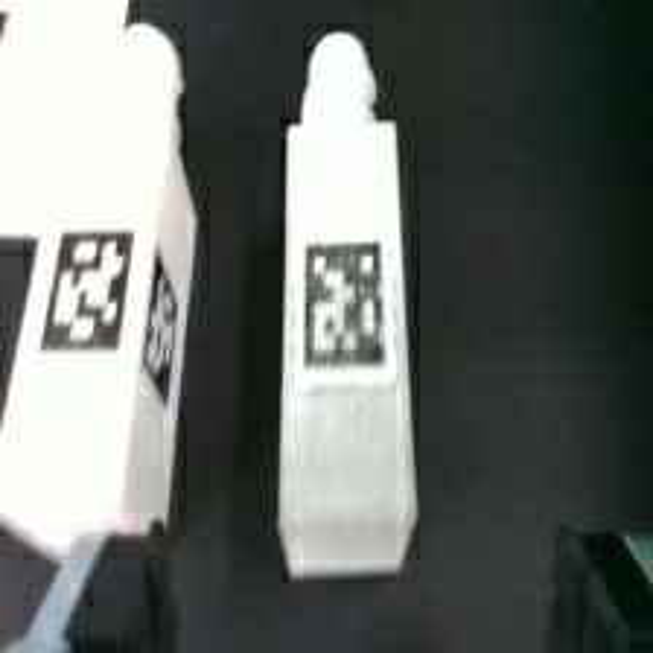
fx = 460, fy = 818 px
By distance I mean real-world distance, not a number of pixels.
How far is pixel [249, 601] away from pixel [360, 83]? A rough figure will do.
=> 0.09 m
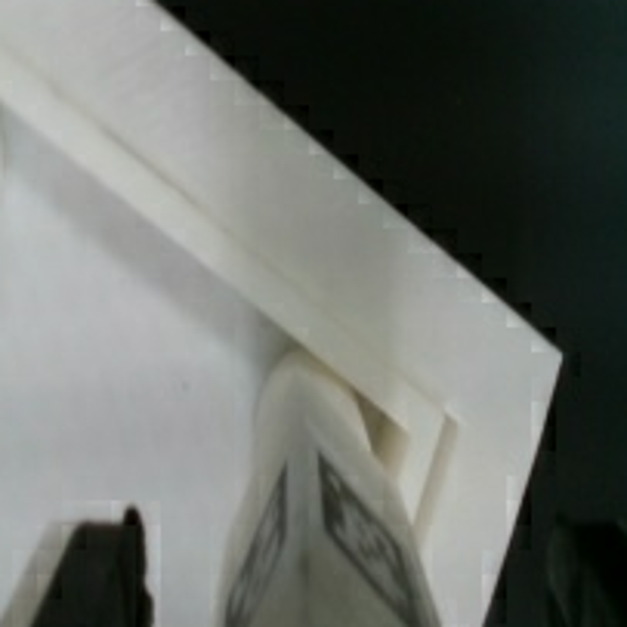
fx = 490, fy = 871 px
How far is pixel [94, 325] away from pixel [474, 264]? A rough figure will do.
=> 0.11 m
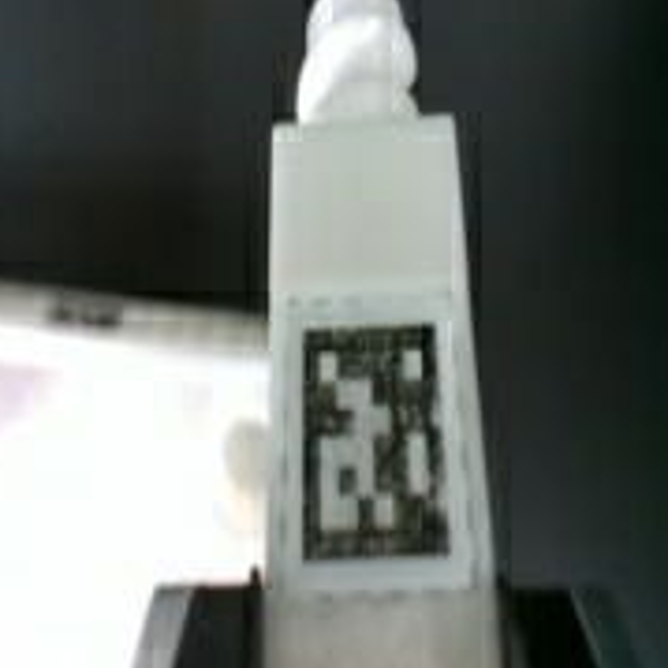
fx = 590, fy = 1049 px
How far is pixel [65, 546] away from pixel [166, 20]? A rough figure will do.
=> 0.11 m
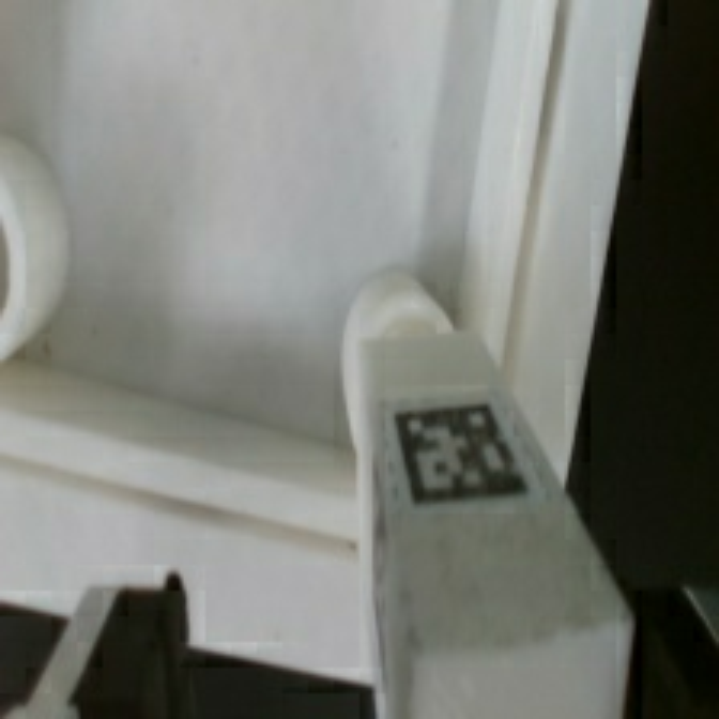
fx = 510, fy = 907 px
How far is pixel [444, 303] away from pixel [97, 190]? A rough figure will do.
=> 0.11 m
